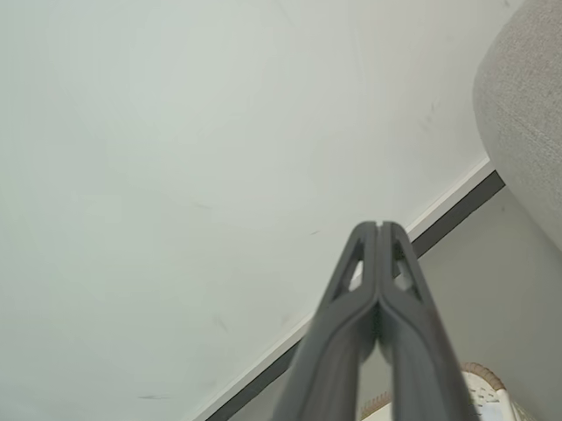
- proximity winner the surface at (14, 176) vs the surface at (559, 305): surface at (559, 305)
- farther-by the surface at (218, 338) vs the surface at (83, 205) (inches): 6.7
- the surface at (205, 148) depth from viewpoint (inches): 28.0
